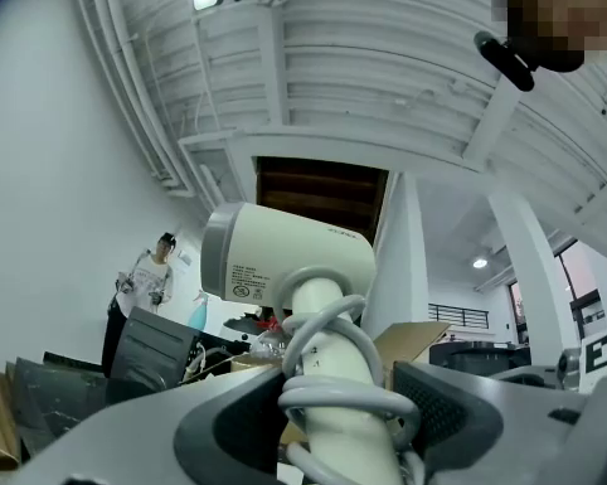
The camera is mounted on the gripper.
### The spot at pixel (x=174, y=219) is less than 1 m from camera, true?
No

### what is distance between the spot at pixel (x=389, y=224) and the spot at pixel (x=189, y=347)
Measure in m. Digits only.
1.8

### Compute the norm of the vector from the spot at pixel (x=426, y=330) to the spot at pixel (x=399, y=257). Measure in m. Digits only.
0.7

